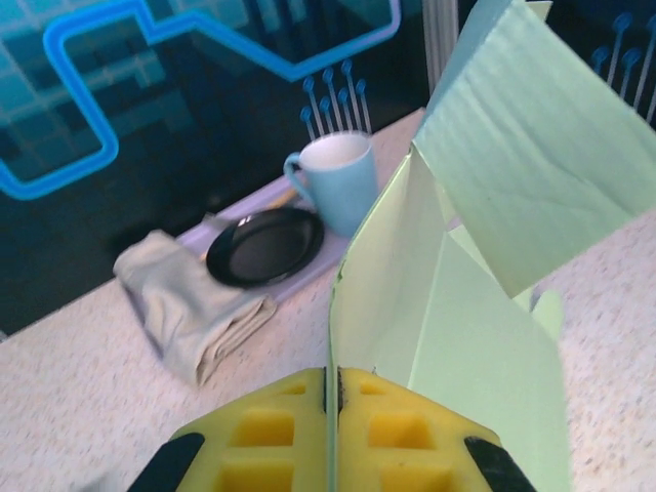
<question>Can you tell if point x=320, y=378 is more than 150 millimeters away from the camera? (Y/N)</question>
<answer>N</answer>
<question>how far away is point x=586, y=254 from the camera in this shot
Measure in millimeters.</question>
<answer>384 millimeters</answer>
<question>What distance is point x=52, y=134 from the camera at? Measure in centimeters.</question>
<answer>44.8 centimeters</answer>
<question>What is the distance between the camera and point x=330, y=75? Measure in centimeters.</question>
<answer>61.4 centimeters</answer>
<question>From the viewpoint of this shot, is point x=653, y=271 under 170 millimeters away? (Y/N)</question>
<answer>N</answer>
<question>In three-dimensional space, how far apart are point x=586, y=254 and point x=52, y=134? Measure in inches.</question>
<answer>22.9 inches</answer>
